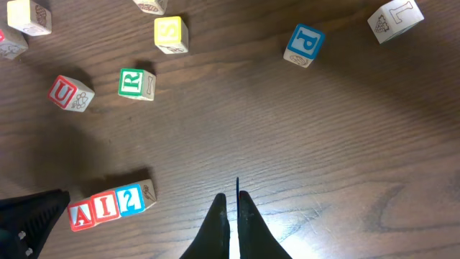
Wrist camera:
Would the green cube at (136, 88) have to move leftward in the picture to reach its centre? -> no
Does hugging the right side of the frame give less or more clearance from the green cube at (136, 88) than hugging the left side? -> more
